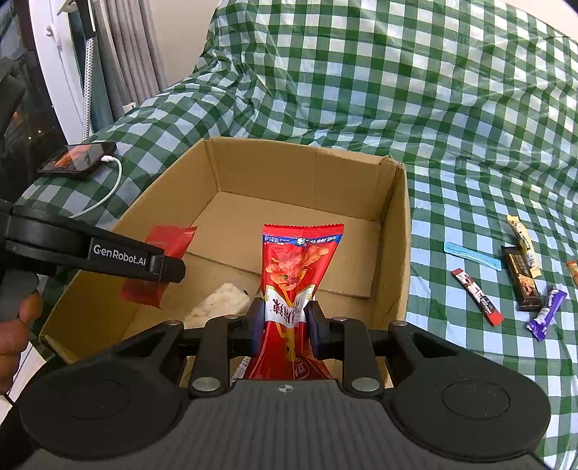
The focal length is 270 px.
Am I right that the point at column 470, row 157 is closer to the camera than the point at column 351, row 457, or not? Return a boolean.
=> False
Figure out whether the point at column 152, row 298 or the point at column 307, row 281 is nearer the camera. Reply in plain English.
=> I'd say the point at column 307, row 281.
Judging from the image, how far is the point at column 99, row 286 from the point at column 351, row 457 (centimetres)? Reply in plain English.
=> ~28.5 cm
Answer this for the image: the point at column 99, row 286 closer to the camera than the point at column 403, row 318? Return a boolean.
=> False
